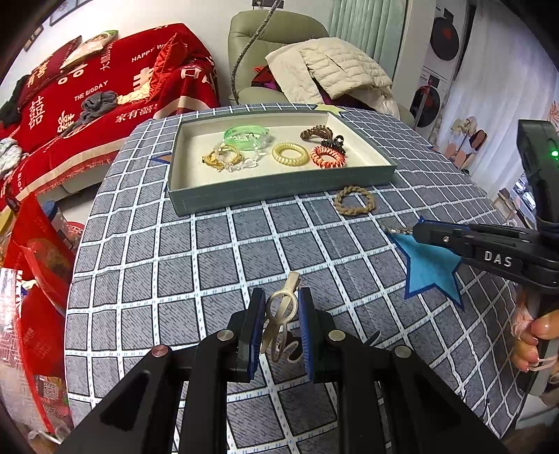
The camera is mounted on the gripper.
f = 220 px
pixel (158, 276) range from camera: 17cm
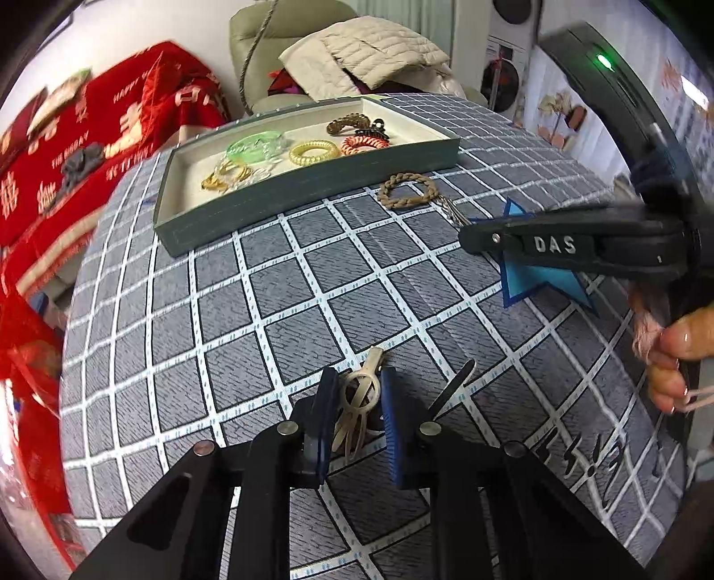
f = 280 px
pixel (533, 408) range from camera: 12cm
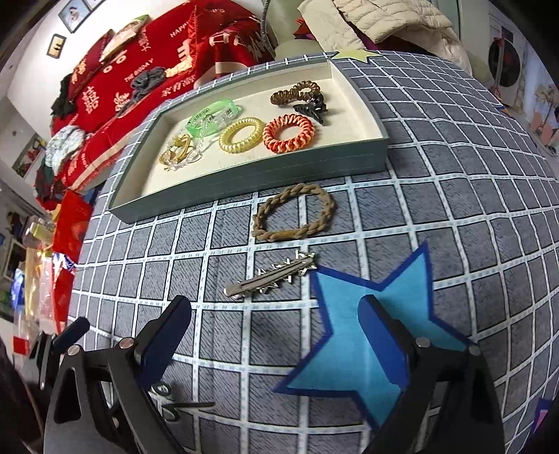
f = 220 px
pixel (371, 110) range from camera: 15cm
